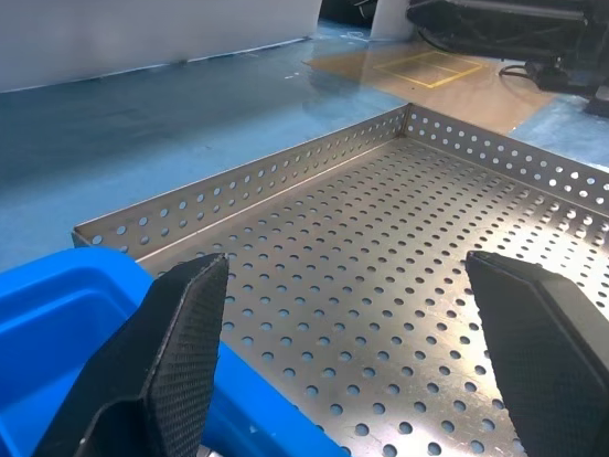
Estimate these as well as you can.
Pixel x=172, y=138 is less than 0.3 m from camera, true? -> No
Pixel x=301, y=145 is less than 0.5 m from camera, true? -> Yes
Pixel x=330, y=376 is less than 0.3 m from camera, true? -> Yes
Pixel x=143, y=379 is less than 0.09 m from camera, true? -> Yes
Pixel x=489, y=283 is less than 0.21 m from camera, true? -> Yes
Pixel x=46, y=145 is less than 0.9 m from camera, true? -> Yes
